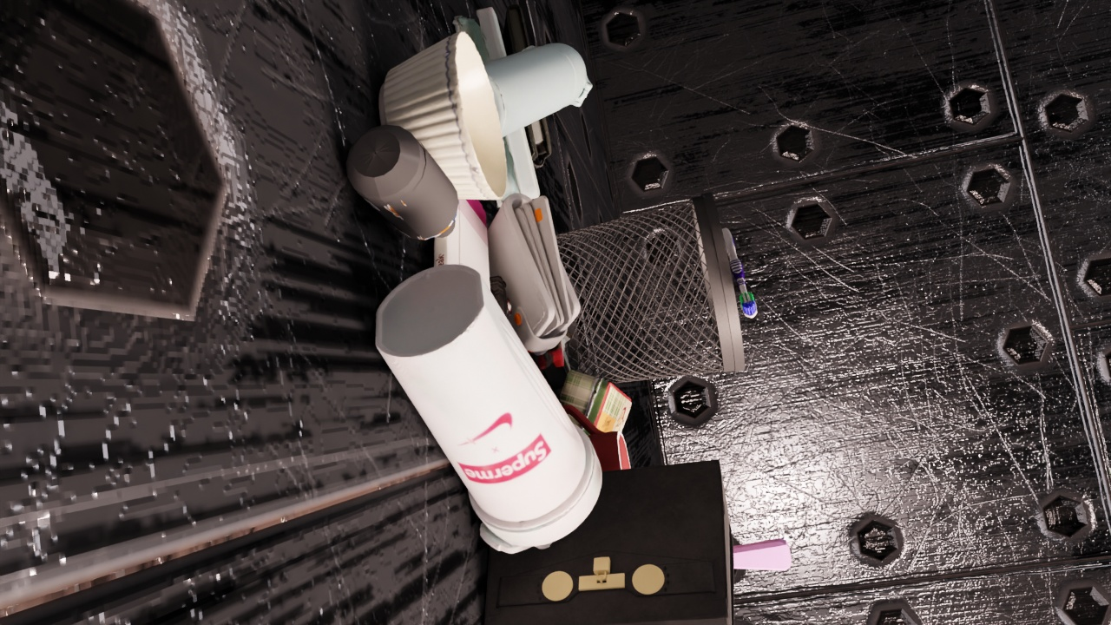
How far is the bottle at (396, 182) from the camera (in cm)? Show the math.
Opposite edges: (359, 138), (451, 230)
Actual size across the view ≈ 8.1 cm
Size in pixels = √((451 − 359)² + (230 − 138)²) = 130 px
Focal length ≈ 800 px
Depth = focal length × actual size / size in pixels = 800 × 8.1 / 130 = 49.8 cm
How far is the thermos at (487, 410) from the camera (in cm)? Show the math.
Opposite edges: (416, 273), (564, 537)
Actual size across the view ≈ 19.7 cm
Size in pixels = √((564 − 416)² + (537 − 273)²) = 303 px
Depth = focal length × actual size / size in pixels = 800 × 19.7 / 303 = 52.0 cm
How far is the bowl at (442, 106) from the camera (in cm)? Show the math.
Opposite edges: (461, 33), (461, 199)
Actual size across the view ≈ 11.6 cm
Size in pixels = 199 − 33 = 166 px
Depth = focal length × actual size / size in pixels = 800 × 11.6 / 166 = 55.9 cm
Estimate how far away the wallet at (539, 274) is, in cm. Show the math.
Opposite edges: (507, 197), (554, 348)
Actual size across the view ≈ 12.8 cm
Size in pixels = √((554 − 507)² + (348 − 197)²) = 158 px
Depth = focal length × actual size / size in pixels = 800 × 12.8 / 158 = 64.8 cm
